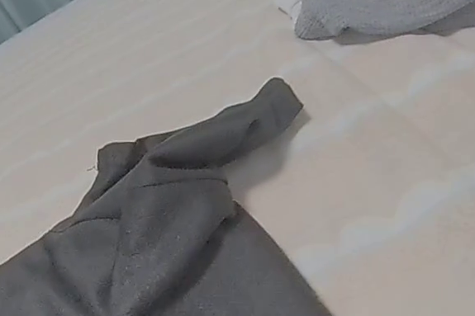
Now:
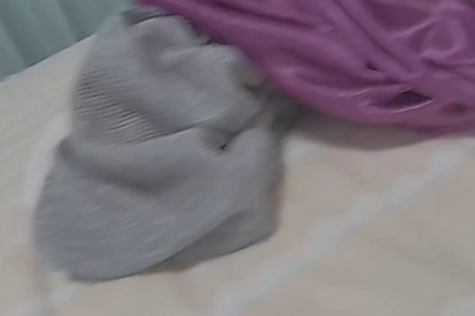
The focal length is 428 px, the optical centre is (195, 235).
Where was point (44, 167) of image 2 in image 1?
out of view
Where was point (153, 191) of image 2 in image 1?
out of view
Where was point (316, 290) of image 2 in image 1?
out of view
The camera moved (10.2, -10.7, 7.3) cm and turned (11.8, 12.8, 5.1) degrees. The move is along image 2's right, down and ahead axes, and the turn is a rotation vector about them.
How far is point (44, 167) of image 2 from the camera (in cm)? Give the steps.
In image 1: out of view, so can't triangulate
Estimated depth ≈ 31.0 cm
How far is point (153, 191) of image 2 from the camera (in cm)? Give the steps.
In image 1: out of view, so can't triangulate
Estimated depth ≈ 21.4 cm
